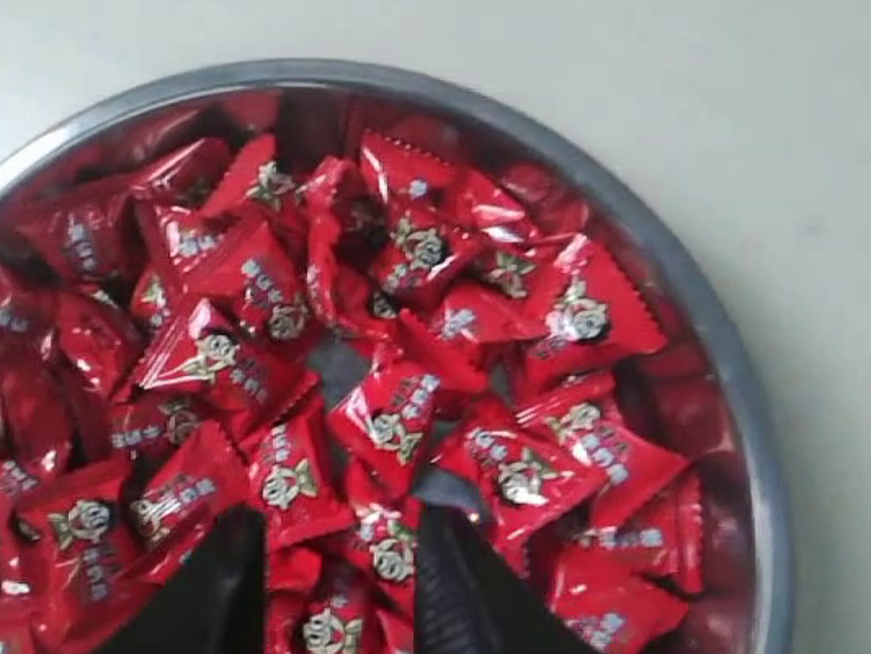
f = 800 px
What's the horizontal offset of the bowl near (760,483) from the tool tip in this view? Tell me briefly. Answer: The off-center distance of the bowl near (760,483) from the gripper centerline is 94 mm right.
How far do the arm's fingertips sit from the candies near (340,630)? Tell me briefly. Answer: The Euclidean distance from the gripper fingertips to the candies near (340,630) is 90 mm.
By how much should the gripper move forward to bring its tips level with the bowl near (760,483)? Tell me briefly. Answer: The approach-axis offset between the TCP and the bowl near (760,483) is 56 mm.
